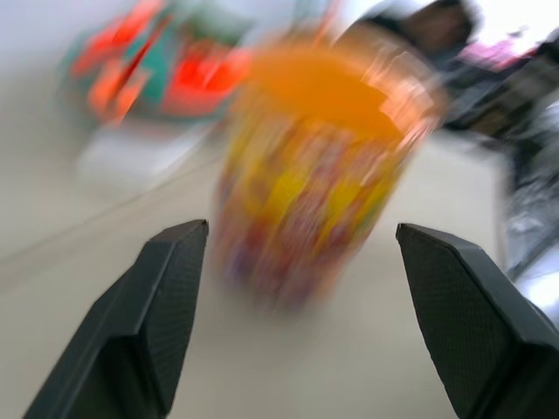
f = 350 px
The z-distance from the camera to pixel (452,298) is 7.3 centimeters.
The distance from the camera to pixel (124,278) comes out to 6.6 centimeters.
Seen from the camera, pixel (148,276) lies at a depth of 6.5 centimeters.
Looking through the camera, pixel (158,251) is about 7.2 centimeters away.
Looking through the camera, pixel (474,304) is about 6.5 centimeters away.
